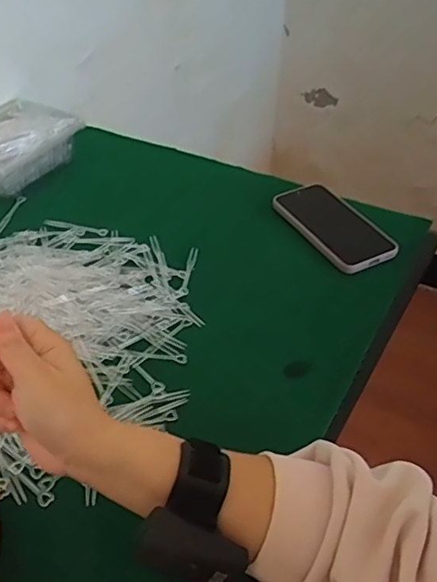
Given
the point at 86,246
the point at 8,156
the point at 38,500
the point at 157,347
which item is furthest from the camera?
the point at 8,156

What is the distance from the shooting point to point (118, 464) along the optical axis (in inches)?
14.29

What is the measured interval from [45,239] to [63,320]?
0.169 m

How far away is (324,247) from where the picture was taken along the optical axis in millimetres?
665

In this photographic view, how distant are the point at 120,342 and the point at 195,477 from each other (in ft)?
0.699

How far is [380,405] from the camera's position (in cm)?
141.9

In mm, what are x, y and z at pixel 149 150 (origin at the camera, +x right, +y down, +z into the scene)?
(-99, -200, 843)

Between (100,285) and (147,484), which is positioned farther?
(100,285)

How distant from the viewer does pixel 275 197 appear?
743 millimetres

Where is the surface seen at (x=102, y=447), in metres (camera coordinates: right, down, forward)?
(-0.074, 0.099, 0.360)

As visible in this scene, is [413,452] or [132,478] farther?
[413,452]

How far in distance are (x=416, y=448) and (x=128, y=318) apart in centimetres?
97.6

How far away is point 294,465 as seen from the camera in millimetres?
405

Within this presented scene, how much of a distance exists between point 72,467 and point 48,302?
0.818 feet

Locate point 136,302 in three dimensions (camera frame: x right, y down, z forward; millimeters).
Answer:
(-85, 12, 599)

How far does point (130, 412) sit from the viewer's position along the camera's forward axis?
509mm

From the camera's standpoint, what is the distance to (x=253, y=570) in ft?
1.229

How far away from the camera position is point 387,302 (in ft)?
2.039

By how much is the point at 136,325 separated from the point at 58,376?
21.5cm

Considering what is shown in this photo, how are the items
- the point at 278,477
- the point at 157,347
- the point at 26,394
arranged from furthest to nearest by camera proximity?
the point at 157,347 → the point at 278,477 → the point at 26,394

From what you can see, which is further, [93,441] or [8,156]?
[8,156]

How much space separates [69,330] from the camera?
552 millimetres

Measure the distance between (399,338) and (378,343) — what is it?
3.445 ft
